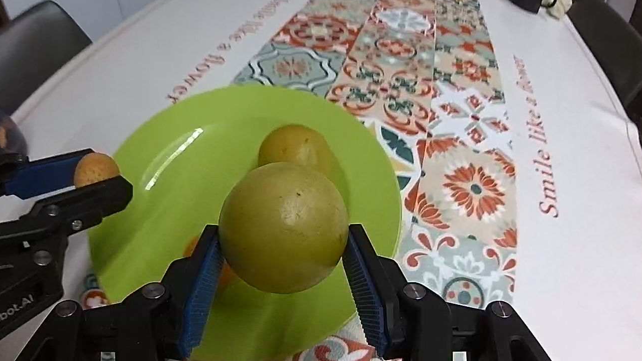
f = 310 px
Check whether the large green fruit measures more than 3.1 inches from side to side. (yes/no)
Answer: No.
